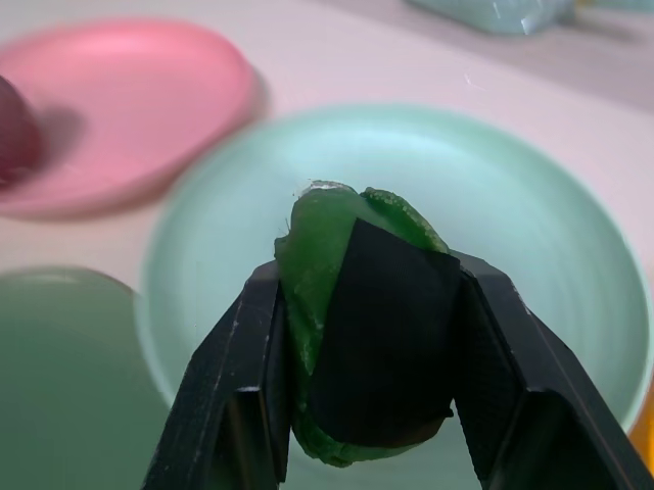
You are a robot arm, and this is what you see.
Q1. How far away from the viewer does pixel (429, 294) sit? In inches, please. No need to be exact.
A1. 3 in

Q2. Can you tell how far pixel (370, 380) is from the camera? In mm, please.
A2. 68 mm

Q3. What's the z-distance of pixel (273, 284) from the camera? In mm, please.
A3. 73 mm

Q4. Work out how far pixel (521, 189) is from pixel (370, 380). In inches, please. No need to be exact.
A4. 7 in

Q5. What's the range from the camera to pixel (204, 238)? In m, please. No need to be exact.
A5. 0.18 m

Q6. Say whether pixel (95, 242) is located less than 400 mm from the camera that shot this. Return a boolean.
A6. True

